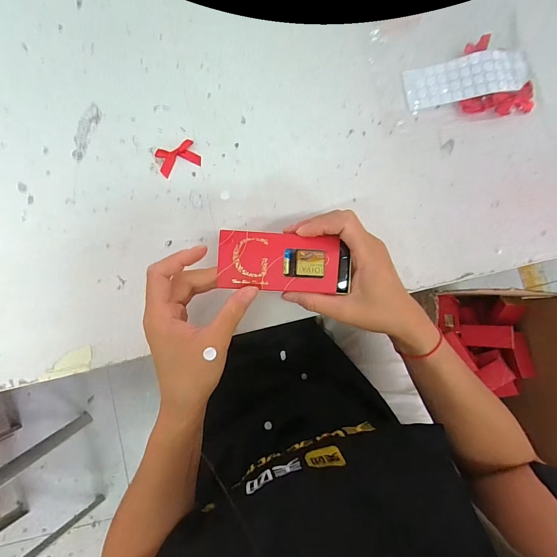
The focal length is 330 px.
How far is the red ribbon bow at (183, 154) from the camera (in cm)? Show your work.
Opposite edges: (160, 172), (201, 156)
True span ≈ 4.8 cm
Apparent span = √((201 - 160)² + (172 - 156)²) = 44 px
Depth = focal length × true span / apparent span = 330 × 4.8 / 44 = 36.0 cm
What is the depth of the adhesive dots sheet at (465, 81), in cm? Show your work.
Opposite edges: (404, 92), (528, 65)
True span ≈ 13.6 cm
Apparent span = √((528 - 404)² + (92 - 65)²) = 127 px
Depth = focal length × true span / apparent span = 330 × 13.6 / 127 = 35.3 cm
